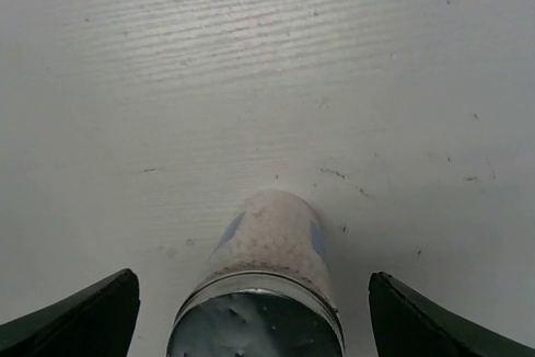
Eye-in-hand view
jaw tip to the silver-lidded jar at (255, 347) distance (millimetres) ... 25
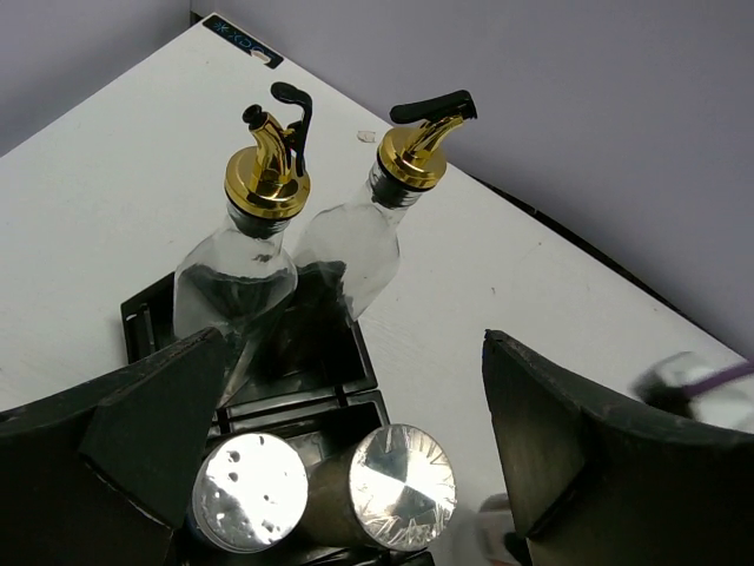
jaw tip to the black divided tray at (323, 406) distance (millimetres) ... 212
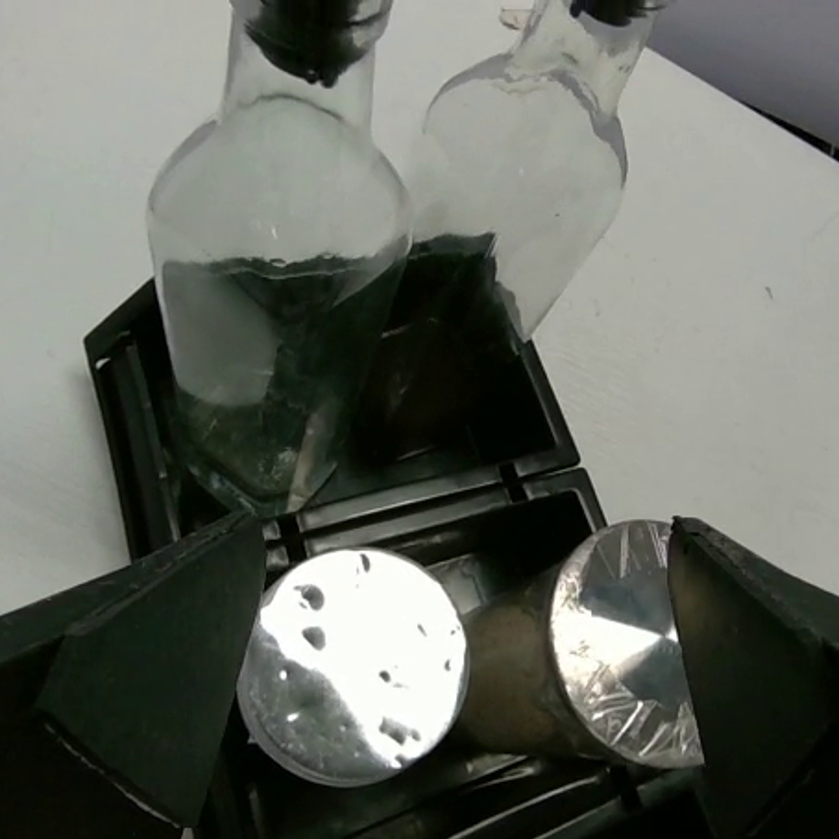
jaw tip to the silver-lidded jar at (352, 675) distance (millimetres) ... 59
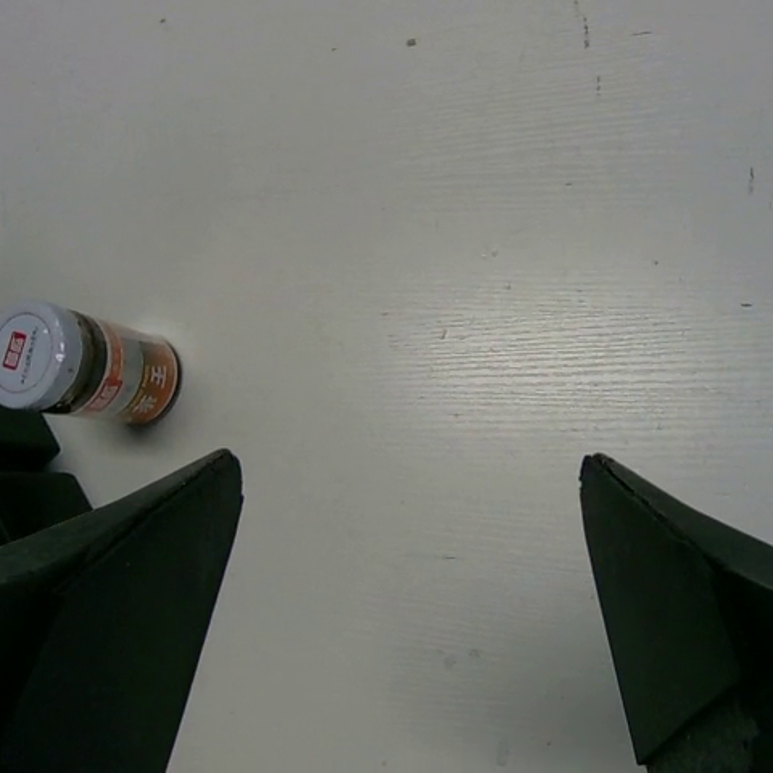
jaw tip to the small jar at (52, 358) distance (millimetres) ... 274
